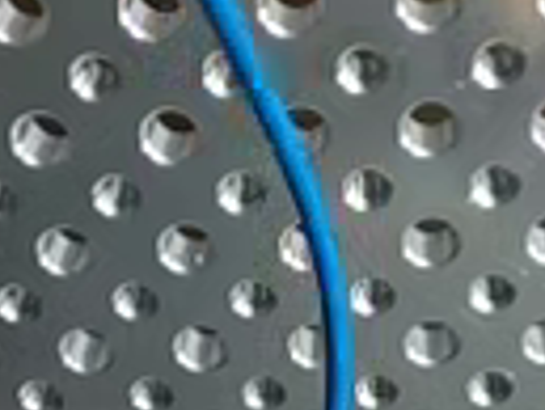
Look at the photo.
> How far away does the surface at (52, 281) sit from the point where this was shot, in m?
0.215m
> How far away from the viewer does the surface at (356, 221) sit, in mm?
205mm
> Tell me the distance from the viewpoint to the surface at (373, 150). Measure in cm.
19.9cm
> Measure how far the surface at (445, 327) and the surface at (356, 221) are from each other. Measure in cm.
2.7cm
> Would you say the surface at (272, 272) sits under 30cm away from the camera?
yes
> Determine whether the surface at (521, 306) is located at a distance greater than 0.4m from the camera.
no
